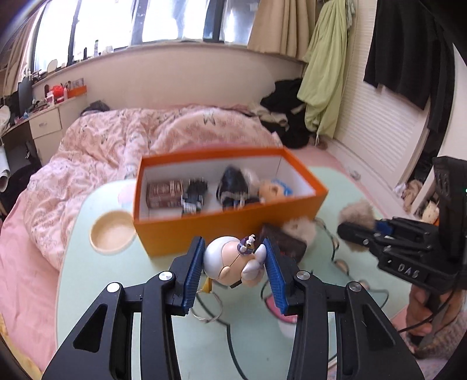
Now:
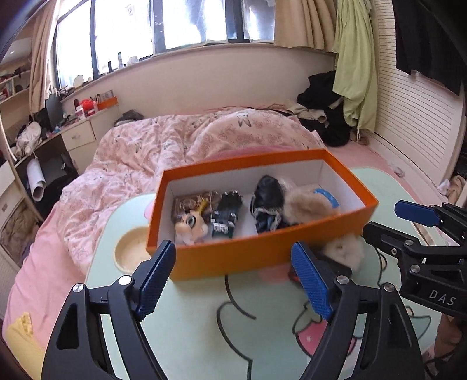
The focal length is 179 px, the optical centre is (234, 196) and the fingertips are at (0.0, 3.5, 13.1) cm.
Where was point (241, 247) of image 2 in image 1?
[210, 222]
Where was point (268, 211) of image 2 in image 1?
[234, 194]
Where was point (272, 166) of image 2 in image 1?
[235, 160]
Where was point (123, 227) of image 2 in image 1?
[96, 212]
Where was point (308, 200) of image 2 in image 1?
[266, 188]
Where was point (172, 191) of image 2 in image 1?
[147, 177]
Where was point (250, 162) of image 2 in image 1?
[216, 156]
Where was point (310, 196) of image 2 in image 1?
[268, 185]
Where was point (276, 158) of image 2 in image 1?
[240, 153]
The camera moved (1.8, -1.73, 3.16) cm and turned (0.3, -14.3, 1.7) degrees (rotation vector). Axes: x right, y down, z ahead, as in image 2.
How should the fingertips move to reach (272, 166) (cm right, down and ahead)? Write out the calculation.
Match in image 1: (235, 160)
Lens distortion: small
Without the rotation = (235, 160) rotated by (-0.3, 14.3, -1.7) degrees = (280, 159)
Shift in x = 280 - 272 = 8 px, too small to triangulate
Depth by eye ≈ 24.7 cm
Right of the camera ≈ 5.4 cm
Down from the camera ≈ -4.3 cm
Offset = (right, down, depth) - fingertips = (5.4, -4.3, 24.7) - (0.0, 3.5, 13.1) = (5.4, -7.8, 11.6) cm
Would closing now pinch that exact spot? no
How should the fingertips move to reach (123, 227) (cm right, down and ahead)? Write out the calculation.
Match in image 1: (96, 212)
Lens distortion: too large to triangulate
Depth by eye ≈ 23.8 cm
Right of the camera ≈ -17.4 cm
Down from the camera ≈ 4.8 cm
Offset = (right, down, depth) - fingertips = (-17.4, 4.8, 23.8) - (0.0, 3.5, 13.1) = (-17.4, 1.3, 10.7) cm
Would closing now pinch that exact spot? no
